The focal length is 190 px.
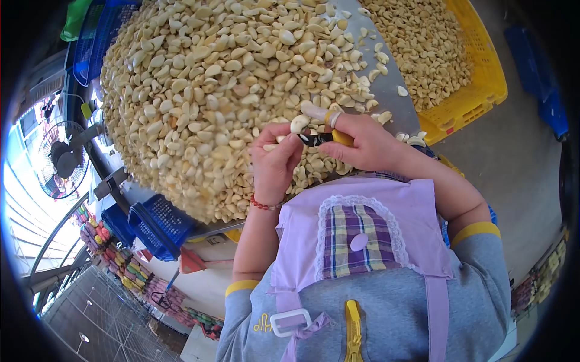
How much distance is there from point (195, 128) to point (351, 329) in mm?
382

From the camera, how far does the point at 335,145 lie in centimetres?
22.5

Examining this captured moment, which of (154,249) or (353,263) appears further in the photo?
(154,249)

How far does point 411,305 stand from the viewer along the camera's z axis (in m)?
0.118

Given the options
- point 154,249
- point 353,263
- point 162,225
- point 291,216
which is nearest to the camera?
point 353,263

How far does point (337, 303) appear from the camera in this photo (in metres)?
0.155

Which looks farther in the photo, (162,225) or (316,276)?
(162,225)

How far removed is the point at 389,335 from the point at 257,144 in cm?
29.1

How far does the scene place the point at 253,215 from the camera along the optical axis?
0.311 meters

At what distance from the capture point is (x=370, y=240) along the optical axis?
0.162 metres

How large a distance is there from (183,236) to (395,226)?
623mm

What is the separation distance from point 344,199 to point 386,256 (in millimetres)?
118

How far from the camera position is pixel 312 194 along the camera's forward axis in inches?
10.98

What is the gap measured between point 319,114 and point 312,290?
20.4 cm

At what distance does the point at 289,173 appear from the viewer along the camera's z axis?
29.7 cm

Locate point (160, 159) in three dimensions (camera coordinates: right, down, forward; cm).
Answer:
(-25.9, -4.8, 30.4)

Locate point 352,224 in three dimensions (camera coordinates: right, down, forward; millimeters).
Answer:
(67, 45, 191)

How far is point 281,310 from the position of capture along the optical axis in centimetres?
15.9

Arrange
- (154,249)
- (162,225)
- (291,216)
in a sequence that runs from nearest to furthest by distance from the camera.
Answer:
(291,216), (162,225), (154,249)

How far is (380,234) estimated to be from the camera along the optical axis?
167mm

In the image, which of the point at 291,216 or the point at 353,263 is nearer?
the point at 353,263

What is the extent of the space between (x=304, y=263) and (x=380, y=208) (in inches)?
4.76

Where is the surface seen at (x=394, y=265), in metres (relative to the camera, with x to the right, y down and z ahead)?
(0.086, 0.068, 0.126)
